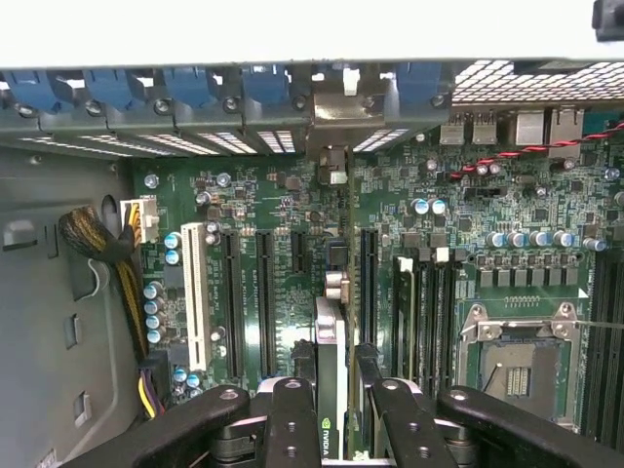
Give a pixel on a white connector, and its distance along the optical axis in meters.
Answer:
(195,293), 0.222 meters

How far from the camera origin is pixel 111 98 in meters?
0.10

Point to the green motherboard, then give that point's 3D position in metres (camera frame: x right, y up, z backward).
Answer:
[283,210], at (-0.016, 0.017, -0.227)

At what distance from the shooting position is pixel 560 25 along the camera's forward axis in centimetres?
7.3

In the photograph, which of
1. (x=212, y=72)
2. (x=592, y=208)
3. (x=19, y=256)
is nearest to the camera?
(x=212, y=72)

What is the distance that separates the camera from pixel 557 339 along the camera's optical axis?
23.7 cm

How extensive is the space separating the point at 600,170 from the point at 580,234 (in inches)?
1.56

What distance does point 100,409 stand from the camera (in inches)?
7.71

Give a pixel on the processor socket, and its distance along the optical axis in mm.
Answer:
(512, 367), 240 mm

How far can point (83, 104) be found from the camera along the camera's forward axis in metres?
0.11

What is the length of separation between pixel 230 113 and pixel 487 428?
0.357 ft

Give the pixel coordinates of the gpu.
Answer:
(331, 327)

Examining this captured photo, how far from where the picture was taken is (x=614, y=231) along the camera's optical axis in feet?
0.75

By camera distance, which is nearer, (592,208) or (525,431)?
(525,431)

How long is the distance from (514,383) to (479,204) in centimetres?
11.7

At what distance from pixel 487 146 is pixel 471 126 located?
0.02 metres

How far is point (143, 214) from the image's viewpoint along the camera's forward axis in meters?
0.20

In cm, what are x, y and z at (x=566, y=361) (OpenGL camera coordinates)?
(16.3, -7.8, -24.1)

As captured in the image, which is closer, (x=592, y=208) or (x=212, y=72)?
(x=212, y=72)

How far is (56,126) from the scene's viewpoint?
0.11m

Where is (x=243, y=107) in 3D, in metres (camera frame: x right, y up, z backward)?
(-0.020, 0.039, -0.113)
